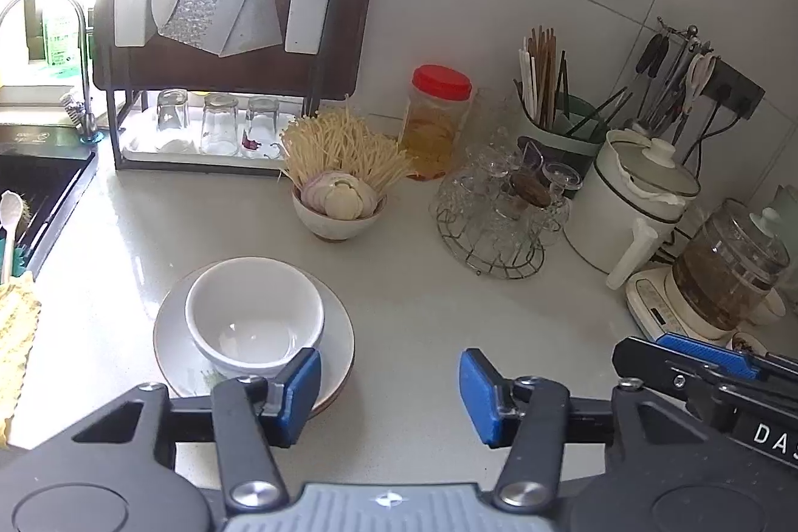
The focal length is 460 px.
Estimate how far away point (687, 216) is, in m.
0.923
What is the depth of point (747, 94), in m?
0.737
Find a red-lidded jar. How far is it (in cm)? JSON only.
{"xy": [440, 92], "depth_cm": 64.3}
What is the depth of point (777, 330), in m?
0.715
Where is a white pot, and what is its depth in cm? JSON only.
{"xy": [620, 221], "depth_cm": 61.4}
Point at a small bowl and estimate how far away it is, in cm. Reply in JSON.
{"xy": [329, 229], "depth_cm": 52.7}
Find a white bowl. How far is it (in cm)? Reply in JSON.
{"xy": [251, 311], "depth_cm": 42.8}
